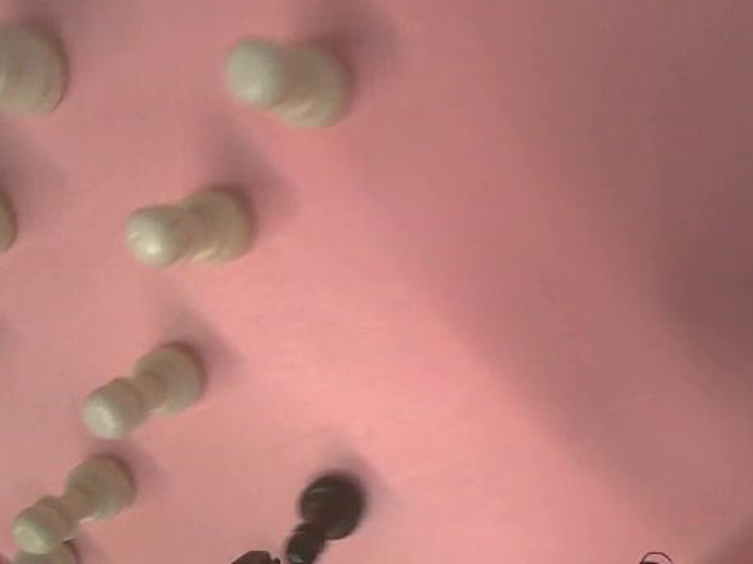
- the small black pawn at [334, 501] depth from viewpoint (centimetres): 15
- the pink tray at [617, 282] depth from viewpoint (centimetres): 13
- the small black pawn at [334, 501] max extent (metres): 0.02
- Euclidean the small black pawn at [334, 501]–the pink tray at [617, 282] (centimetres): 8
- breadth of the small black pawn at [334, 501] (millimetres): 13
